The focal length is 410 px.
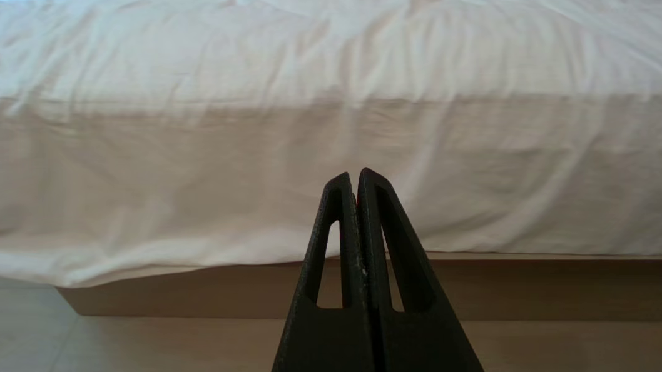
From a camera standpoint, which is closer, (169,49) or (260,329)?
(169,49)

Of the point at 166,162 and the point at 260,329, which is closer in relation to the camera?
the point at 166,162

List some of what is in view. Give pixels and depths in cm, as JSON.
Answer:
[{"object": "floor", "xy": [105, 354], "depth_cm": 78.3}]

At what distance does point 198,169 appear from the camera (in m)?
0.48

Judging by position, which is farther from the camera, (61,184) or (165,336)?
(165,336)

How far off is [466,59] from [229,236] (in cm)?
35.5

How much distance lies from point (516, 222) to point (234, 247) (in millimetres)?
362

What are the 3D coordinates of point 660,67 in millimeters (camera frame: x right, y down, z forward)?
(340, -123, 436)

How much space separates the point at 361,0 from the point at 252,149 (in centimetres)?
25.3

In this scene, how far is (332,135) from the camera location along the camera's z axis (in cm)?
44.8

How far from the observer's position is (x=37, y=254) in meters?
0.55

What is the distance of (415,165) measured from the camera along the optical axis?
45.9 cm

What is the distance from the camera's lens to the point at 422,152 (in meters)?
0.45

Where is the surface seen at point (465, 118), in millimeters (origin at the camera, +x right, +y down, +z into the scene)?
(142, -70, 438)

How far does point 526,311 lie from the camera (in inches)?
31.96

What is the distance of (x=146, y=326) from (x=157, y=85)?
589mm

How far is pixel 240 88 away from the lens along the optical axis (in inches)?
17.04

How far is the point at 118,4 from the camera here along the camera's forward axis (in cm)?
55.1
